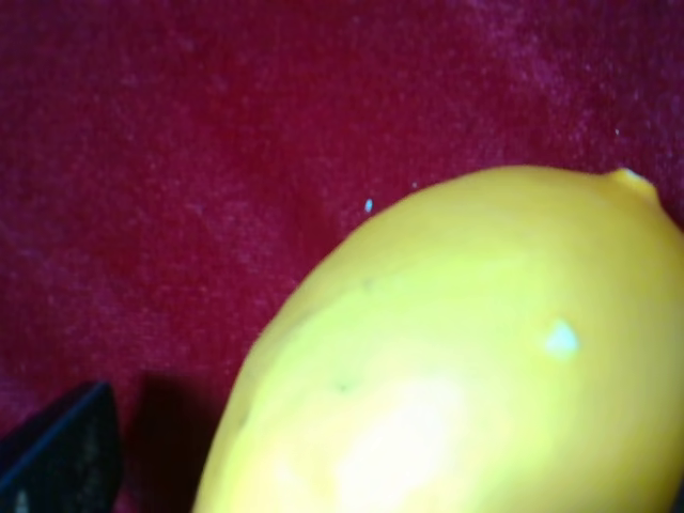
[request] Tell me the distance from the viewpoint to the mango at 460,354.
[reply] 7.3 centimeters.
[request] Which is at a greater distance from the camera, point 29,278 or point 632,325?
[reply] It would be point 29,278.
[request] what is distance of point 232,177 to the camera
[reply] About 12.4 centimeters from the camera.
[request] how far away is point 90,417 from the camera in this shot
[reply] Somewhere near 10.3 centimeters.
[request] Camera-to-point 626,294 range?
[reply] Roughly 7.6 centimeters.
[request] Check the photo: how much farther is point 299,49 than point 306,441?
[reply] Depth difference is 4.4 centimeters.
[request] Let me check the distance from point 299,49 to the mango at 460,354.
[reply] Straight line: 7.2 centimeters.
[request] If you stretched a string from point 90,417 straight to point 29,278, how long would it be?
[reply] Roughly 4.0 centimeters in a straight line.
